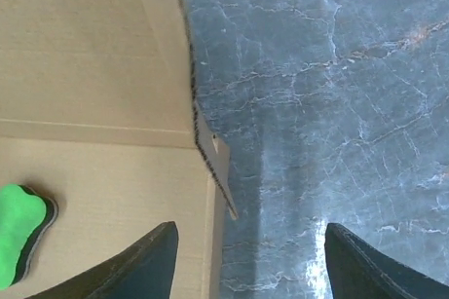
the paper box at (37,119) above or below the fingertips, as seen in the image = above
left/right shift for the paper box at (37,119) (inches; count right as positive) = -5.2
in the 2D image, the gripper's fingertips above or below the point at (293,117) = below
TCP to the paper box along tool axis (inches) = 3.9
